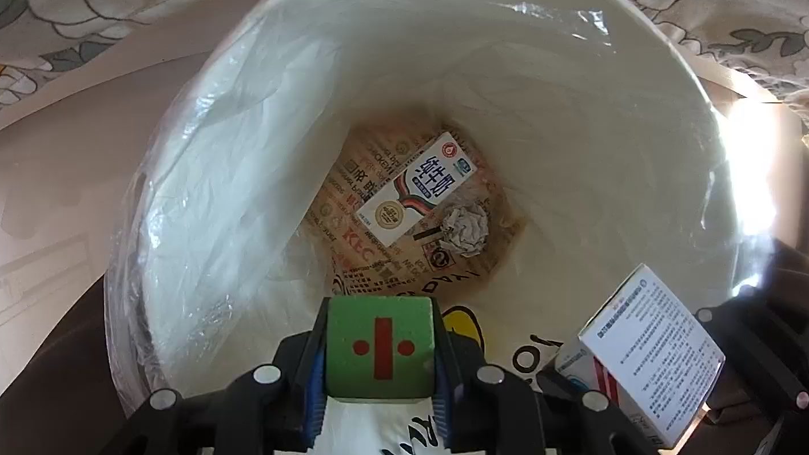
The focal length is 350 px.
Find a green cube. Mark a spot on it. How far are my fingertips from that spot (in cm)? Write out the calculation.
Where the fingertips would meet: at (381, 314), depth ≈ 13.1 cm
Green cube: at (379, 342), depth ≈ 9.1 cm
Forward = object depth - fingertip depth = 9.1 - 13.1 = -4.0 cm
Right of the fingertips ≈ 0.0 cm
Down from the fingertips ≈ -0.2 cm
Straight-line distance = √(forward² + right² + down²) = √((-4.0)² + 0.0² + (-0.2)²) = 4.0 cm
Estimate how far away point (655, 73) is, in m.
0.095
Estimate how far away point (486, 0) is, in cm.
9.7
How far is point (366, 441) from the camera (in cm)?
16.8
